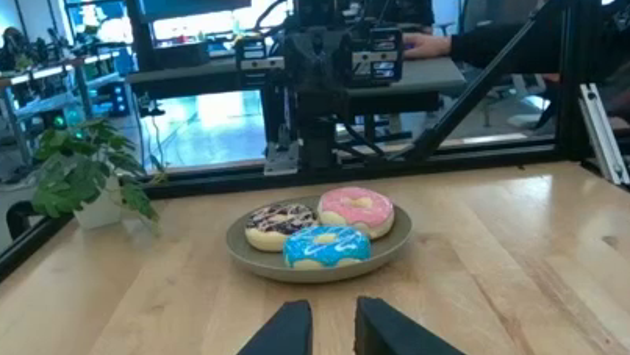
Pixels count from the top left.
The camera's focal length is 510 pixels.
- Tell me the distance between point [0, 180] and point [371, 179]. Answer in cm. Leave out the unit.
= 335.1
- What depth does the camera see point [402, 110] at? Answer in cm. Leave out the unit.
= 109.7
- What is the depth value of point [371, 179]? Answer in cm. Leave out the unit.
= 71.0
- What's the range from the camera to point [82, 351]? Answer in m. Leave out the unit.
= 0.376
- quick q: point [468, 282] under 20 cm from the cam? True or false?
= false
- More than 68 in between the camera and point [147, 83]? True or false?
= false
